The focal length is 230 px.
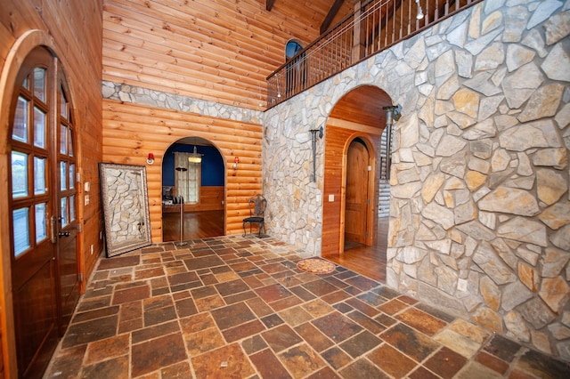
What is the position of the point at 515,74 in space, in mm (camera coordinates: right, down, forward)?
(2008, -1006, 1998)

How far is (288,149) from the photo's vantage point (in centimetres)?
513

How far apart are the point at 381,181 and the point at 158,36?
779 cm

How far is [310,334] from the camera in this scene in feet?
6.89

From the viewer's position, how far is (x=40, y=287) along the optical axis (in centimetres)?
160

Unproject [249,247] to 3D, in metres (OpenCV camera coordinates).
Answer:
(-0.73, 1.20, 4.73)

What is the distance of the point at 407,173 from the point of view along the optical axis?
2.82m

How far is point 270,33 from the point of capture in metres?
6.40

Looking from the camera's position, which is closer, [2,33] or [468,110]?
[2,33]

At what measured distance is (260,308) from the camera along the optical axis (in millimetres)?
2520

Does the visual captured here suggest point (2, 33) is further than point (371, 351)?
No

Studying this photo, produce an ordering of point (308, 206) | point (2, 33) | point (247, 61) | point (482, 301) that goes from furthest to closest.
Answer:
point (247, 61) → point (308, 206) → point (482, 301) → point (2, 33)

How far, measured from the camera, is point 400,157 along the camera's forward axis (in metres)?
2.89

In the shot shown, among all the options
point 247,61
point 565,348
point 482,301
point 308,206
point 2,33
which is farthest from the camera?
point 247,61

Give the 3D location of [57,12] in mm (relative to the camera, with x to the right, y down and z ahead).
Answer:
(-1915, -1488, 1928)

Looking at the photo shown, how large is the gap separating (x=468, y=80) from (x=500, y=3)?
0.64 meters

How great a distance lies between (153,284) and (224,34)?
5783mm

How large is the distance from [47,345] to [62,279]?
1.80ft

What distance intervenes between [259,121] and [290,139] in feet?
5.14

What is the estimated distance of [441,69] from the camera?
2.48 m

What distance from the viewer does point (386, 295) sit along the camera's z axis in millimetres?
2822

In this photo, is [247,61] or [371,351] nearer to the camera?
[371,351]

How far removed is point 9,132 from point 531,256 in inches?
145
